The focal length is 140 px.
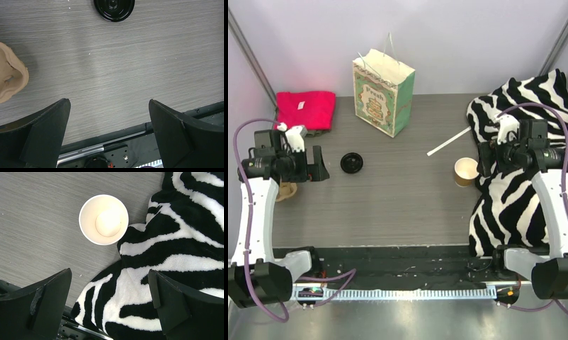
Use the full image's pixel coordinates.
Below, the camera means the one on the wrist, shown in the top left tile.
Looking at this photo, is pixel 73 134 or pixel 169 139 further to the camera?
pixel 73 134

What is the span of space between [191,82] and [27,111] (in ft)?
1.476

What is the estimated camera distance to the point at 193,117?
464mm

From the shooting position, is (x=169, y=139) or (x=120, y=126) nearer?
(x=169, y=139)

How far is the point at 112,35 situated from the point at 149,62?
120mm

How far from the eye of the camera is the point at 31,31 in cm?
27.7

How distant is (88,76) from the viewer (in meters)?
0.328

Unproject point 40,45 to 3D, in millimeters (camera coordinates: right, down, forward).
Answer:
(-151, -82, 287)

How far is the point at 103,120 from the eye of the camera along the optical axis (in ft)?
1.197

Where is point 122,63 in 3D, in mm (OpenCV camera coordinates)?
(27, -54, 343)

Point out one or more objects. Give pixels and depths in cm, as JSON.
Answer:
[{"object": "round black plastic lid", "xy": [114, 8], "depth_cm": 29.8}]

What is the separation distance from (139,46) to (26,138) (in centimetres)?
32.0

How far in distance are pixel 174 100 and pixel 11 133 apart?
1.382 feet

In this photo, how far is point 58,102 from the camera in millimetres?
125

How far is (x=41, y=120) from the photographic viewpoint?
0.289ft

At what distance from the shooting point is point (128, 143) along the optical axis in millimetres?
402

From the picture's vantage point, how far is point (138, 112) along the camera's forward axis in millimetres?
388
